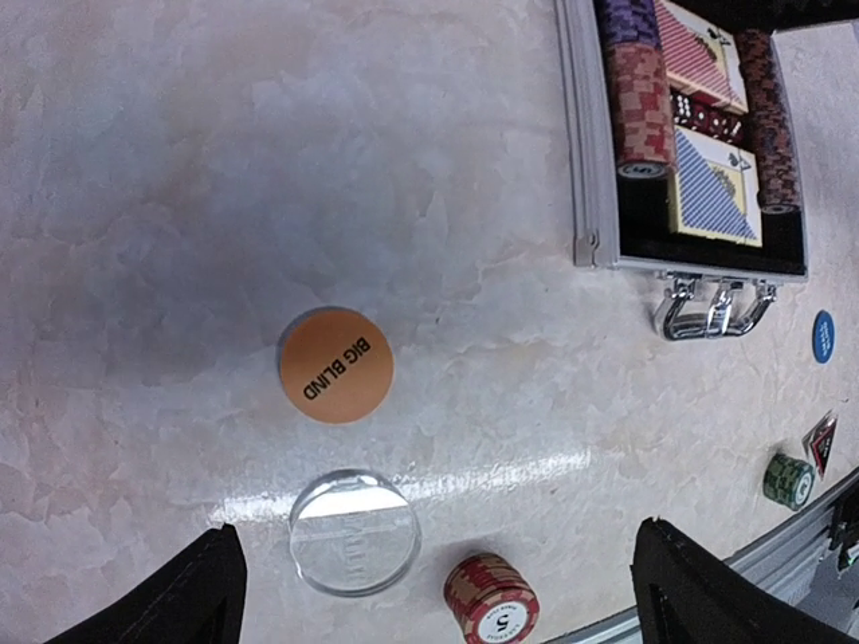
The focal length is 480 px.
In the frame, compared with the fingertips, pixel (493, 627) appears lower.
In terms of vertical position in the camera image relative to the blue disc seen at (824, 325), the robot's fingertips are further down.
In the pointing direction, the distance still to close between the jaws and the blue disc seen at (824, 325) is 23 centimeters.
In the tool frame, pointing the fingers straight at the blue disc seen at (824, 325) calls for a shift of 36 centimeters to the right and 6 centimeters down.
